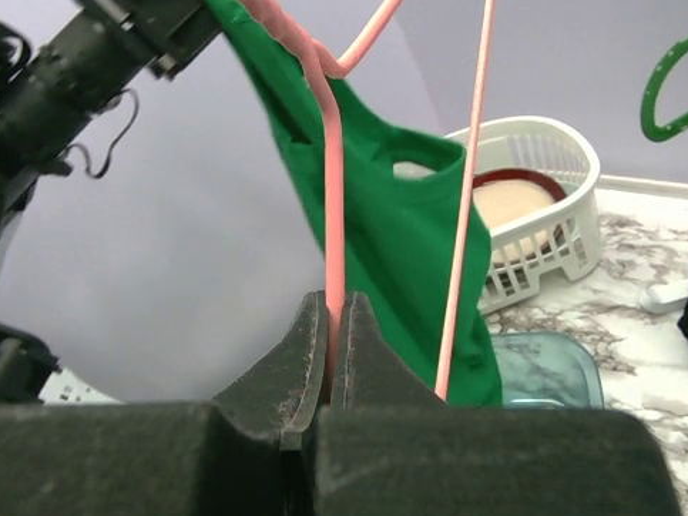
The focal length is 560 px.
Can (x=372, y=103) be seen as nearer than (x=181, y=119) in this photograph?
No

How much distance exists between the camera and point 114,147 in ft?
2.63

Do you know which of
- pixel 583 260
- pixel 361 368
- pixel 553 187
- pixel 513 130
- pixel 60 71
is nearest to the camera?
pixel 361 368

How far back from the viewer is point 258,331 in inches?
40.05

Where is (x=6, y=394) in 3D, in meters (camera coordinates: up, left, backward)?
(-0.131, 0.326, -0.554)

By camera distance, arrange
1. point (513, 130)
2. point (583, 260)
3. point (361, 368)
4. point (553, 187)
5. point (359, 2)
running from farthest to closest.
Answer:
point (359, 2) → point (513, 130) → point (553, 187) → point (583, 260) → point (361, 368)

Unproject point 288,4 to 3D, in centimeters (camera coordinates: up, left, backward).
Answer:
(42.6, 9.4, -92.4)

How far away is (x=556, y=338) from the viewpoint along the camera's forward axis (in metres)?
0.66

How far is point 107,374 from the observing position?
0.87 metres

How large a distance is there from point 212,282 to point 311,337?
86.0 cm

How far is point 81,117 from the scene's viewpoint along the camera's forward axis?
42.6 centimetres

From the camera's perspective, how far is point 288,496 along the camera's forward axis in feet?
0.18

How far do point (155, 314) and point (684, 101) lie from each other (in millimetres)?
855

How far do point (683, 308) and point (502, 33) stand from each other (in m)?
0.52

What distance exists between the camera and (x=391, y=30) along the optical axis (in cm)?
106.4

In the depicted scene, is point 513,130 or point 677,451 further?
point 513,130

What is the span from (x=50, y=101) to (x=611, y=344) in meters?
0.67

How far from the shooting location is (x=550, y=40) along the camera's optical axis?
2.818 ft

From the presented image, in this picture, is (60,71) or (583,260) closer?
(60,71)

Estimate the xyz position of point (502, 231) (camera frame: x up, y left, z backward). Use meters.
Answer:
(0.034, -0.204, -0.713)

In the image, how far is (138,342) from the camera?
889 millimetres

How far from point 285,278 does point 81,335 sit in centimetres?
34.8

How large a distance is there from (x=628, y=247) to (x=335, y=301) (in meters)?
0.80
